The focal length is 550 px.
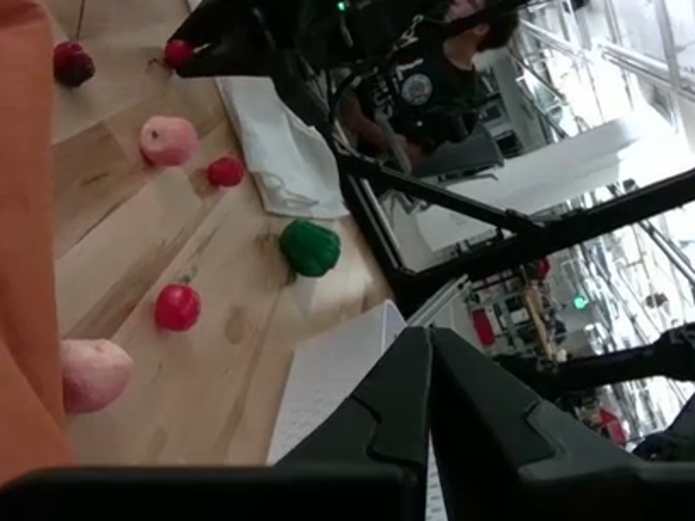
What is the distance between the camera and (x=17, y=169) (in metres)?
0.213

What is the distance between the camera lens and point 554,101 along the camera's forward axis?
4.267 meters

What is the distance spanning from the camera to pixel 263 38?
394mm

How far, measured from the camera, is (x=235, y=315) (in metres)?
0.390

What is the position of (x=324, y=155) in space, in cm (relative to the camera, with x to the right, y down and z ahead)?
(-2.6, -12.6, 66.7)

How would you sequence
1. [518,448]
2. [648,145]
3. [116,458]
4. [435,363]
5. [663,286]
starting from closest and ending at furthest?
[518,448], [435,363], [116,458], [648,145], [663,286]

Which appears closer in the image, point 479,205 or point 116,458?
point 116,458

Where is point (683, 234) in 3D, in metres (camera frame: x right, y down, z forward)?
(2.529, -0.200, 3.950)

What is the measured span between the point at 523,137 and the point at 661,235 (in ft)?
4.199

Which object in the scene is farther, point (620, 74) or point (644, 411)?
point (620, 74)

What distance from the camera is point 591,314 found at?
4.049 metres

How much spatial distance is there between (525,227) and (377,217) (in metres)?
0.214

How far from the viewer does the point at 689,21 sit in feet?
11.509

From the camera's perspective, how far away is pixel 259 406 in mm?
378

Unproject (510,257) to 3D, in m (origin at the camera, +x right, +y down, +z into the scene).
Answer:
(0.236, -0.004, 0.784)

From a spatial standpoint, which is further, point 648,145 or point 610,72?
point 610,72

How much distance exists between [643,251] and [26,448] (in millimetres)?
4505

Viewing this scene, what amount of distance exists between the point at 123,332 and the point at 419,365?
0.760 ft

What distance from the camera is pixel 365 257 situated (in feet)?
2.477

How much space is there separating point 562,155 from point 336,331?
3496mm

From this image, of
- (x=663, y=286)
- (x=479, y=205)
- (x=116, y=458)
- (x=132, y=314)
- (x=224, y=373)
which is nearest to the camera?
(x=116, y=458)

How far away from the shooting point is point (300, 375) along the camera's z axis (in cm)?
41.9

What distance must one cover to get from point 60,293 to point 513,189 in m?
3.582
